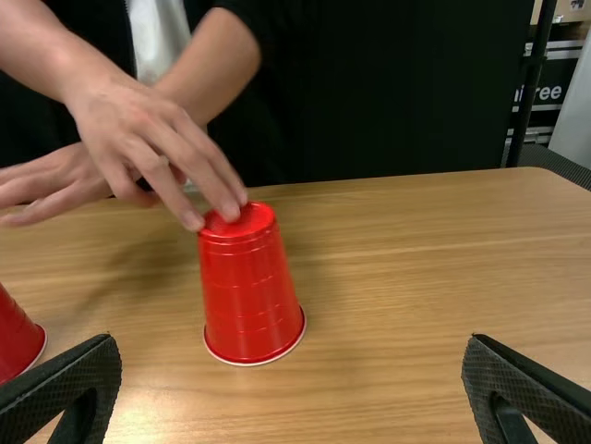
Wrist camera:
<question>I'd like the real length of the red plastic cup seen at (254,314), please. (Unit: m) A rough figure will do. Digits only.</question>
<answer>0.13</answer>
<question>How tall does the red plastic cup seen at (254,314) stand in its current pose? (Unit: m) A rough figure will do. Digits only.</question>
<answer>0.12</answer>
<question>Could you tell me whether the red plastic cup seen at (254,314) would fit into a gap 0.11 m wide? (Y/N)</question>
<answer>Y.</answer>
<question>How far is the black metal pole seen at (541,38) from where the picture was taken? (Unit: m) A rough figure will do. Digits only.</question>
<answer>1.00</answer>
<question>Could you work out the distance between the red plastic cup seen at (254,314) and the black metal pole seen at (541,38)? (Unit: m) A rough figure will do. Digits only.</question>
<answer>1.18</answer>
